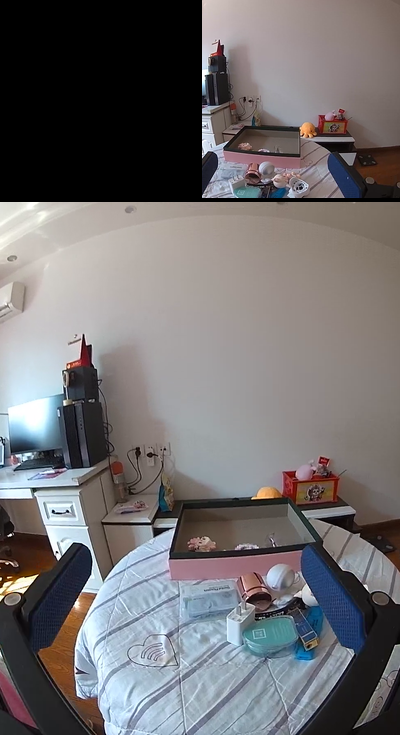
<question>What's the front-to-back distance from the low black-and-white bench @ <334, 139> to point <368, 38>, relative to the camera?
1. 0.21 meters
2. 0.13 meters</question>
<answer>1.</answer>
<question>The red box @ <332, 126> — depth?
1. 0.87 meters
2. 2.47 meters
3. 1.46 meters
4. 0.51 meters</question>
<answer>3.</answer>
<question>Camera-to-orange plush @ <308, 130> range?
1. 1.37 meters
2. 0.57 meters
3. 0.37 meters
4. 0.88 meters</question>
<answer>1.</answer>
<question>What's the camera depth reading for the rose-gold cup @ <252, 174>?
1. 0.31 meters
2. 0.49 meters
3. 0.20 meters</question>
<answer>1.</answer>
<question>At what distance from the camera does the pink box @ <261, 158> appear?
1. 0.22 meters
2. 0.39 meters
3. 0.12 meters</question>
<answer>2.</answer>
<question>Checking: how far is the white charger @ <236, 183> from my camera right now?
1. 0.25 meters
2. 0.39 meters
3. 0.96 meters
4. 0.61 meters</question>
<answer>1.</answer>
